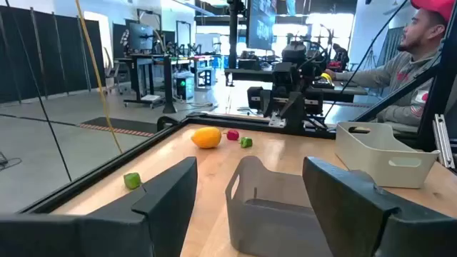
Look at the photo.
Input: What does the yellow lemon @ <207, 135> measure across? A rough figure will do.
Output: 77 mm or so.
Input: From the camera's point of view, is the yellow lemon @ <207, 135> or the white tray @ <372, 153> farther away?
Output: The yellow lemon sits farther back.
